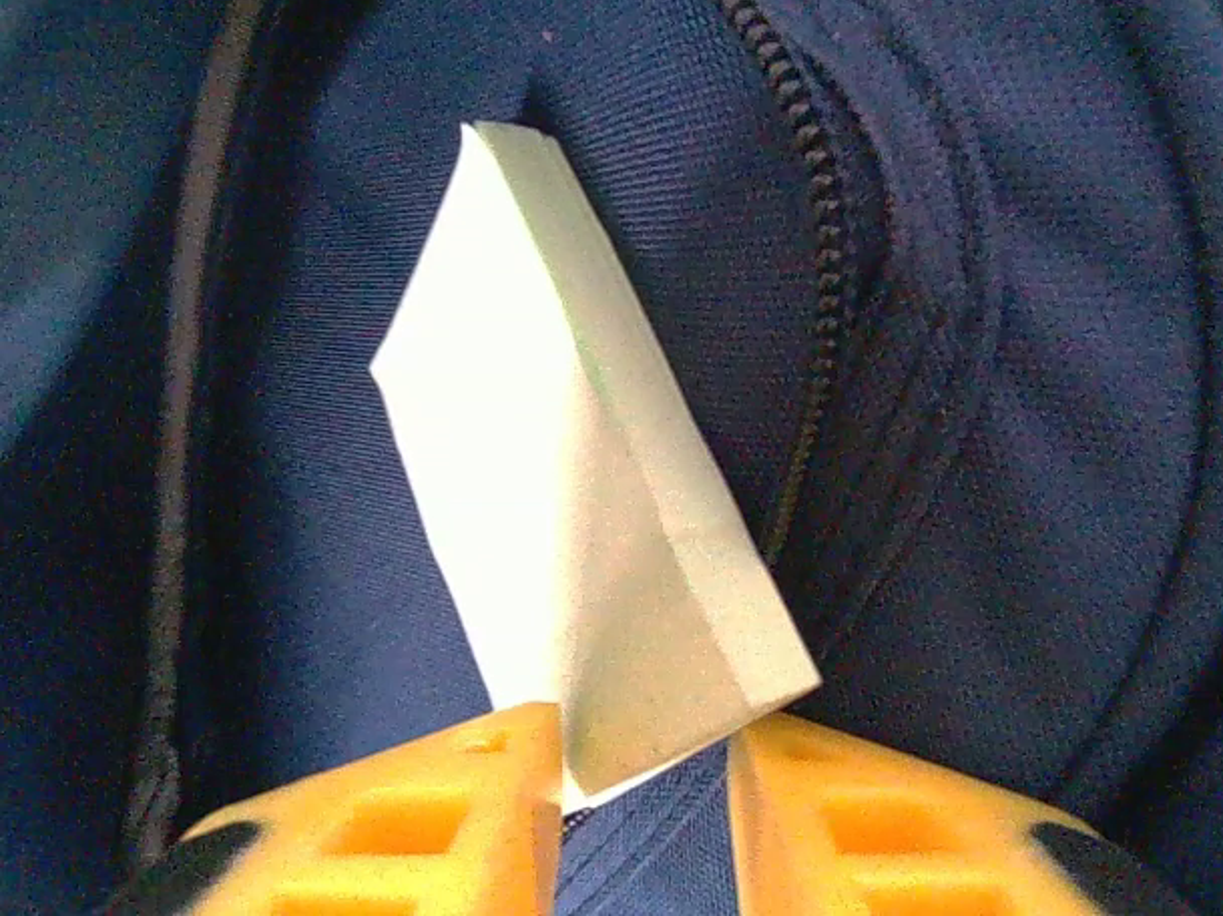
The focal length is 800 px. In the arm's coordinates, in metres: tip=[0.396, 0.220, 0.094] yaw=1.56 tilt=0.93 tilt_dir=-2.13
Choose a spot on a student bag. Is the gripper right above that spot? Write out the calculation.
Student bag: pixel (1005, 354)
Where the gripper would land: (646, 741)
Offset right in the image ≈ 0.038 m
Offset up in the image ≈ 0.043 m
Image right, in the arm's axes = (cos(yaw), sin(yaw)) = (cos(1.56), sin(1.56)) = (0.011, 1.000)
Image up, in the arm's axes = (-sin(yaw), cos(yaw)) = (-1.000, 0.011)
Move = offset right × image right + offset up × image up = 0.038 × (0.011, 1.000) + 0.043 × (-1.000, 0.011) = (-0.043, 0.038) m
Goal = tip + move = (0.396, 0.220) + (-0.043, 0.038) = (0.353, 0.258) m
Distance to move = √((-0.043)² + 0.038²) = 0.057 m
Lined up (within 0.02 m)? 0.057 ≥ 0.02, so no
